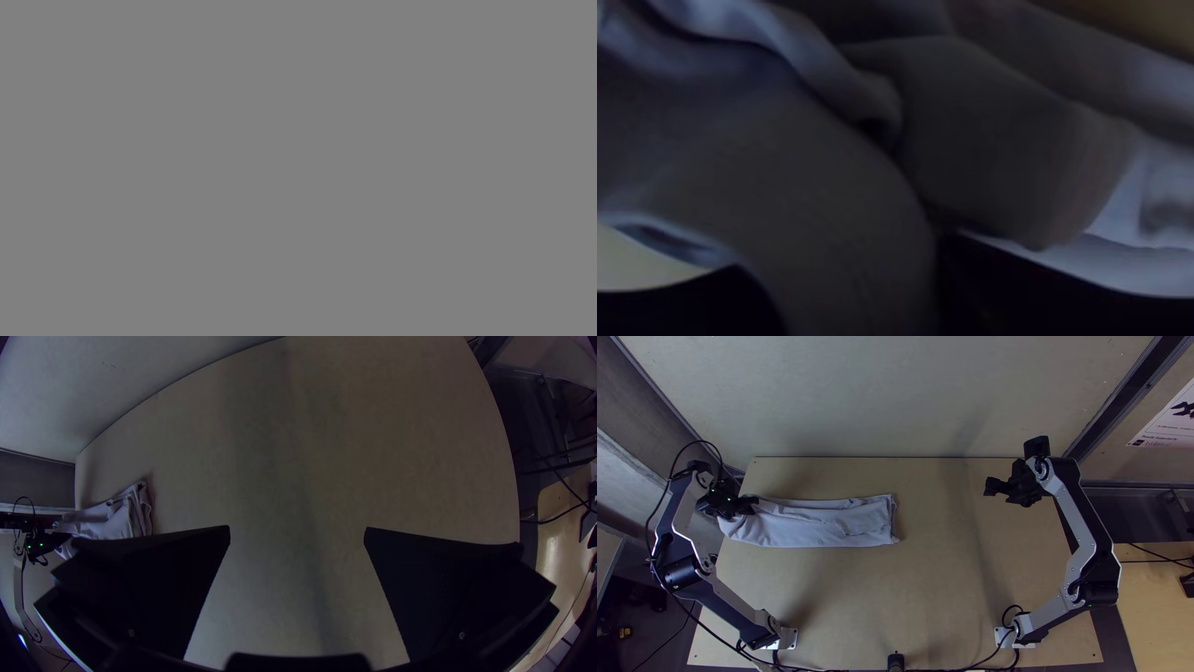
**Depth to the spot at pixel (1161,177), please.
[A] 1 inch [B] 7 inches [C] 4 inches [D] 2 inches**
B

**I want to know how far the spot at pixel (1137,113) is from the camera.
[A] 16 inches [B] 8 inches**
B

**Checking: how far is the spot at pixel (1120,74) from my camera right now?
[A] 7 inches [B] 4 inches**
A

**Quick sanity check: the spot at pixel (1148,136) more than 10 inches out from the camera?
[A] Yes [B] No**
B

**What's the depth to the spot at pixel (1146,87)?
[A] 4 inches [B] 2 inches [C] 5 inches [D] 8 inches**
D

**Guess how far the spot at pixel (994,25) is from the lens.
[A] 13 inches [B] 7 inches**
B

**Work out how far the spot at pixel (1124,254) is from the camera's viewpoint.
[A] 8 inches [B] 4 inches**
A

